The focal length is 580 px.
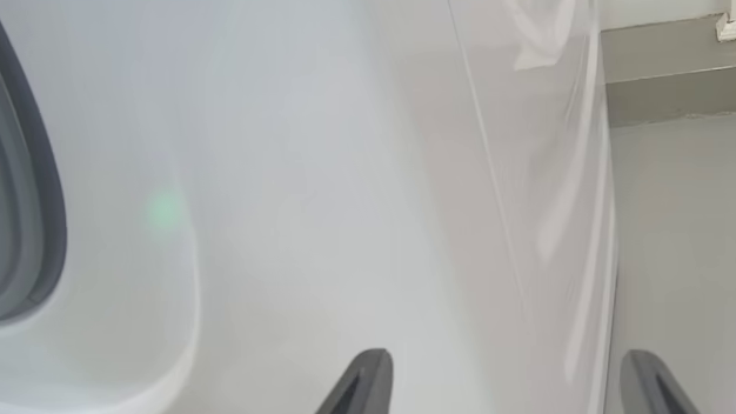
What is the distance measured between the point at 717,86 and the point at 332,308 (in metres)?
0.875

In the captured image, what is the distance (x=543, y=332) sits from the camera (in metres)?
0.270

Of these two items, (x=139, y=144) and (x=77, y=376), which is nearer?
(x=139, y=144)

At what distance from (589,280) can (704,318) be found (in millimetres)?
221

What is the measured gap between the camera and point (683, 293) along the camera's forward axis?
0.578 metres

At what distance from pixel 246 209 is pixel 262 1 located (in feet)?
0.209

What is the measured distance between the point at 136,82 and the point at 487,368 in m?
0.143

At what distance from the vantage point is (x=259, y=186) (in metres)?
0.183

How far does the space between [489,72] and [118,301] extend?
0.624 feet

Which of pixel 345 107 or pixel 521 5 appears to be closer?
pixel 345 107

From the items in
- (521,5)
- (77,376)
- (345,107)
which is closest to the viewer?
(345,107)

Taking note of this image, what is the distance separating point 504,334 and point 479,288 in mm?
35

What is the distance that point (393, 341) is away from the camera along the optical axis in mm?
203

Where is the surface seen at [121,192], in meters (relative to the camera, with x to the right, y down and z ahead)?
(-0.087, -0.004, 0.235)

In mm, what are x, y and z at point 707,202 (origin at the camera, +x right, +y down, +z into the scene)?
(436, -13, 698)

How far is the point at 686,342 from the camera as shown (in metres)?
0.521

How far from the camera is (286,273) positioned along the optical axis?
7.93 inches

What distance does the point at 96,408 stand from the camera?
0.342 m

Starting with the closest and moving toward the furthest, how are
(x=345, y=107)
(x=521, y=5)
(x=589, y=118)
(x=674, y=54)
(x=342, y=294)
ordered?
(x=345, y=107) < (x=342, y=294) < (x=521, y=5) < (x=589, y=118) < (x=674, y=54)

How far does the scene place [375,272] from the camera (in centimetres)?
18.7

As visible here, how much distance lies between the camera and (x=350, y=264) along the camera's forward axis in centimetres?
18.9

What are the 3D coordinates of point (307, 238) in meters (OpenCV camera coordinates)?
(-0.018, 0.010, 0.189)

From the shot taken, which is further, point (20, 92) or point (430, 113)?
point (20, 92)
